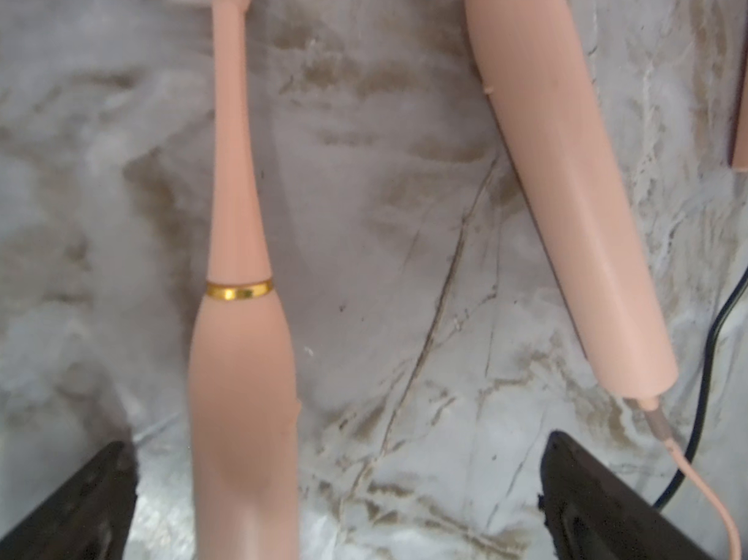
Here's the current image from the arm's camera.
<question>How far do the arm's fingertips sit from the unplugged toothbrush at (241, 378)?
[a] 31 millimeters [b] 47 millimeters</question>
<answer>[a]</answer>
